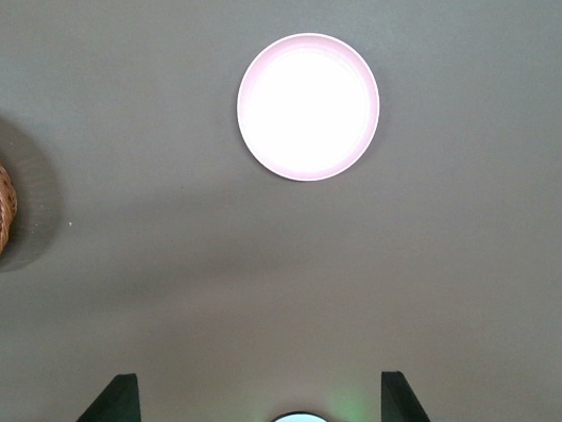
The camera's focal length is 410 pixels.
[request] The surface at 546,96 — depth, in cm? Reply in plain English.
[reply] 59.2 centimetres or so.
[request] distance from camera to the surface at 350,153, in cm? Reply in plain English.
[reply] Its depth is about 59.2 centimetres.
[request] the surface at 274,222 further than 40 centimetres from cam
Answer yes or no.
[reply] yes
[request] Checking: how far is the surface at 403,81 from my camera right now, in cm? Reply in plain English.
[reply] Roughly 58.5 centimetres from the viewpoint.
[request] Straight-line distance, the surface at 274,222 to the surface at 350,153, in cm? Reply in plain English.
[reply] Roughly 15.3 centimetres.
[request] Given the surface at 191,85 and the surface at 180,341, return the one farther from the camera. Reply in plain English.
[reply] My answer is the surface at 180,341.
[request] quick q: the surface at 323,152 under 30 centimetres from the cam? Answer yes or no.
[reply] no
[request] Work out how far the surface at 180,341 is from the surface at 546,96. Measure in cm. Reply in plain English.
[reply] Estimated: 68.1 centimetres.
